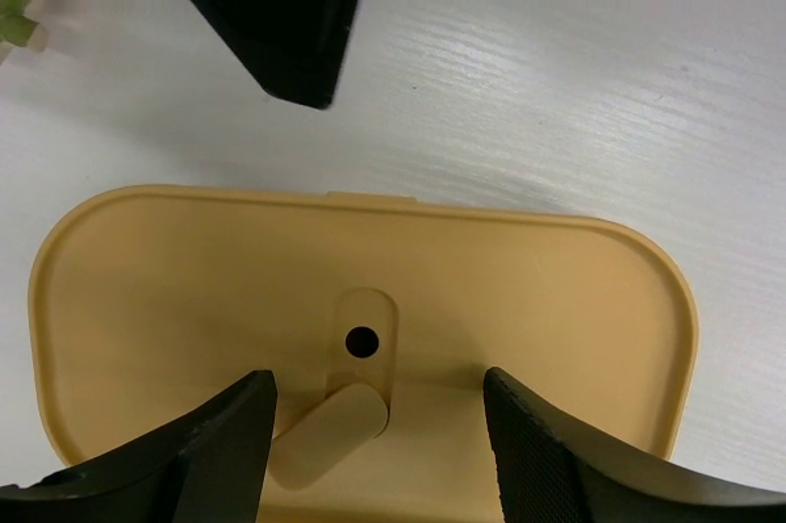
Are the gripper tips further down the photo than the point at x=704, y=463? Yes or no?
No.
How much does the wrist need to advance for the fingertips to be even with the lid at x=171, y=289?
1.4 cm.
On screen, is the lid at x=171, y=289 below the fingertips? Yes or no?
No.
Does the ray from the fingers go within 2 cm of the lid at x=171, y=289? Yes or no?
No.
